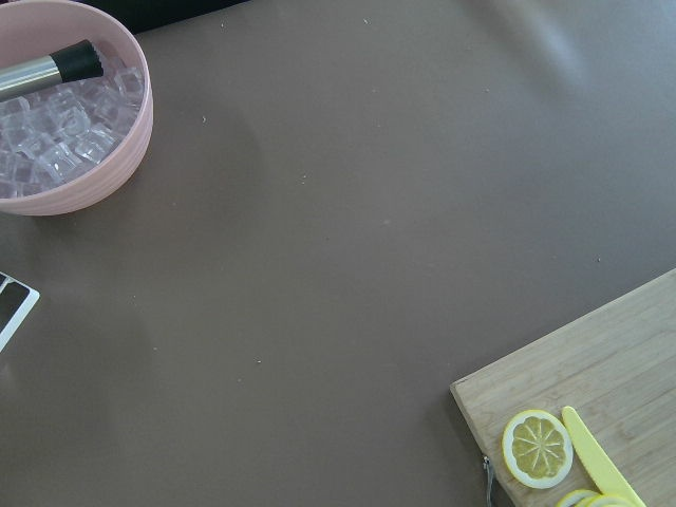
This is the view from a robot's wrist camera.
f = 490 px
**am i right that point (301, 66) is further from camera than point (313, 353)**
Yes

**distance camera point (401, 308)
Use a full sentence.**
The camera sees point (401, 308) at a depth of 17.7 inches.

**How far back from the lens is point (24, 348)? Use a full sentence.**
The distance between the lens and point (24, 348) is 16.6 inches.

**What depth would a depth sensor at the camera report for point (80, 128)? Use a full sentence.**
From the viewpoint of this photo, point (80, 128) is 16.2 inches away.

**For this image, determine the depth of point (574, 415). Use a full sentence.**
Measured from the camera, point (574, 415) is 16.0 inches away.

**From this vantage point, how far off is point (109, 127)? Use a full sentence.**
Measured from the camera, point (109, 127) is 16.3 inches away.

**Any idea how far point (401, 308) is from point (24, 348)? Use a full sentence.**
Point (24, 348) lies at a distance from point (401, 308) of about 13.0 inches.

